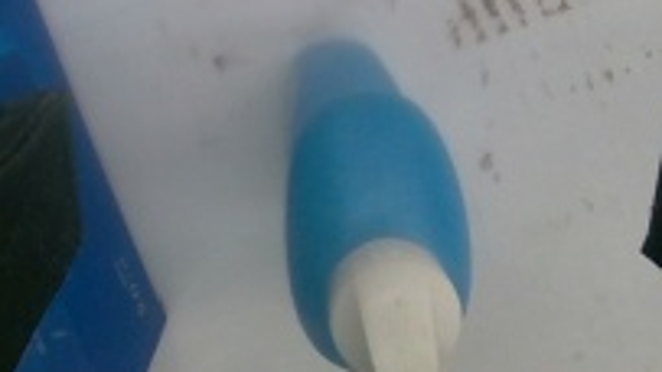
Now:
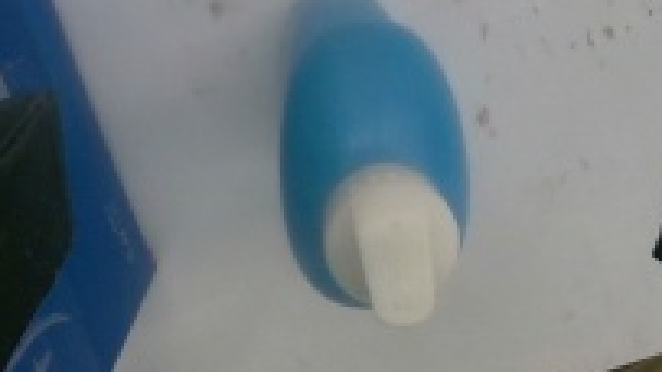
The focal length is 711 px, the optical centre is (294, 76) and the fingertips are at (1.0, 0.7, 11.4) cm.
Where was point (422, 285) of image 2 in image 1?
[426, 362]
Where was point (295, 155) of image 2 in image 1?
[299, 223]
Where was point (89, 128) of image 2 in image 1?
[98, 184]
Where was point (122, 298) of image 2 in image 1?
[133, 354]
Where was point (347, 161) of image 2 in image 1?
[349, 236]
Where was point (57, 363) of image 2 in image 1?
out of view
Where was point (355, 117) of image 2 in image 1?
[356, 191]
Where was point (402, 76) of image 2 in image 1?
[402, 147]
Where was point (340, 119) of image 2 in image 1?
[342, 193]
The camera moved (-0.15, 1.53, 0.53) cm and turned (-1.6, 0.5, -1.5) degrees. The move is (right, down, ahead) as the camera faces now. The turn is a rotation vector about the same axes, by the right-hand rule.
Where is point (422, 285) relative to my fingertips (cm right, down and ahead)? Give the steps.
Match in image 1: (426, 362)
Lens distortion: small
With the camera's turn undone = (426, 362) rotated by (1.6, -0.5, 1.5) degrees = (411, 342)
Parallax in y = 342 - 285 = 57 px
Pixels from centre = 342 - 76 = 266 px
Depth = (focal length · move down - pixels from centre · move ahead) / parallax = (711 · 1.53 - 266 · 0.53) / 57 = (1087.83 - 140.98) / 57 = 946.85 / 57 = 16.6 cm
Right of the camera = (x - centre x) · depth / focal length = (422 - 294) · 16.6 / 711 = 3.0 cm
Down from the camera = (y - centre y) · depth / focal length = (285 - 76) · 16.6 / 711 = 4.9 cm
Offset = (right, down, depth) - fingertips = (3.0, 4.9, 16.6) - (1.0, 0.7, 11.4) = (2.0, 4.2, 5.2) cm
Between the fingers? no
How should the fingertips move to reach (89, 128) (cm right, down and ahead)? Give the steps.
Match in image 1: (98, 184)
Lens distortion: small
With the camera's turn undone = (98, 184) rotated by (1.6, -0.5, 1.5) degrees = (90, 159)
Parallax in y = 159 - 128 = 31 px
Pixels from centre = 159 - 76 = 83 px
Depth = (focal length · move down - pixels from centre · move ahead) / parallax = (711 · 1.53 - 83 · 0.53) / 31 = (1087.83 - 43.99) / 31 = 1043.84 / 31 = 33.7 cm
Right of the camera = (x - centre x) · depth / focal length = (89 - 294) · 33.7 / 711 = -9.7 cm
Down from the camera = (y - centre y) · depth / focal length = (128 - 76) · 33.7 / 711 = 2.5 cm
Offset = (right, down, depth) - fingertips = (-9.7, 2.5, 33.7) - (1.0, 0.7, 11.4) = (-10.7, 1.8, 22.3) cm
Between the fingers? no
